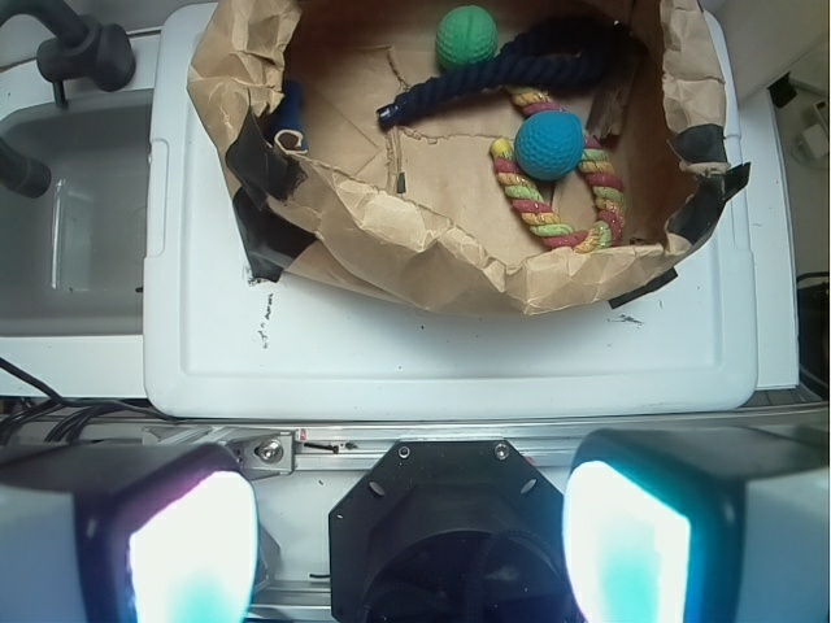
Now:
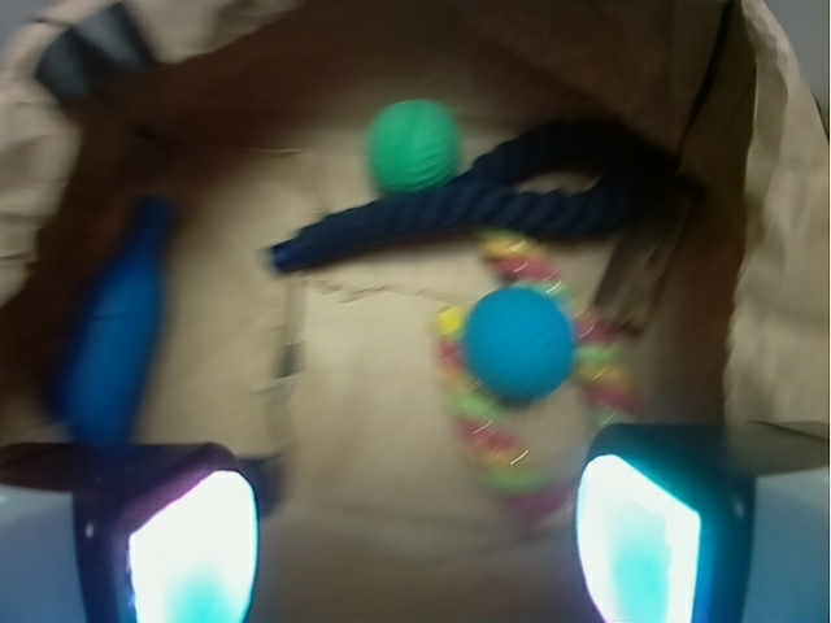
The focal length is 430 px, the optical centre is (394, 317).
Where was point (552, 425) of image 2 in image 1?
[569, 203]
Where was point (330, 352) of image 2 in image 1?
[424, 176]
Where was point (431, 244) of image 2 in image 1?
[481, 102]
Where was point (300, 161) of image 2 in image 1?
[385, 55]
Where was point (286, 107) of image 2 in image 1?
[371, 19]
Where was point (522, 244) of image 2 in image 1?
[540, 94]
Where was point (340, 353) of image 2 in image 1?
[431, 176]
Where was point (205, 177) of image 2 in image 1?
[319, 70]
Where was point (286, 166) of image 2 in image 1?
[376, 59]
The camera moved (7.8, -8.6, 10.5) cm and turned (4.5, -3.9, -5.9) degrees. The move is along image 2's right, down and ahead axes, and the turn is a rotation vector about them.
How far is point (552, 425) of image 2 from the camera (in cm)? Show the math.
Same point in image 1: (569, 203)
Lens distortion: small
With the camera's turn undone = (569, 203) rotated by (-4.5, 3.9, 5.9) degrees = (610, 256)
Shift in y = 256 - 425 = -169 px
Pixels from centre = 256 - 317 = -61 px
Depth = (focal length × move down - pixels from centre × move ahead) / shift = (430 × (-8.6) - (-61) × 10.5) / (-169) = (-3698 - (-640.5)) / (-169) = -3057.5 / (-169) = 18.1 cm
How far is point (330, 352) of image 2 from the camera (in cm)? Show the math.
Same point in image 1: (424, 176)
Lens distortion: small
With the camera's turn undone = (424, 176) rotated by (-4.5, 3.9, 5.9) degrees = (465, 217)
Shift in x = 465 - 330 = 135 px
Pixels from centre = 465 - 394 = 71 px
Depth = (focal length × move right - pixels from centre × move ahead) / shift = (430 × 7.8 - 71 × 10.5) / 135 = (3354 - 745.5) / 135 = 2608.5 / 135 = 19.3 cm
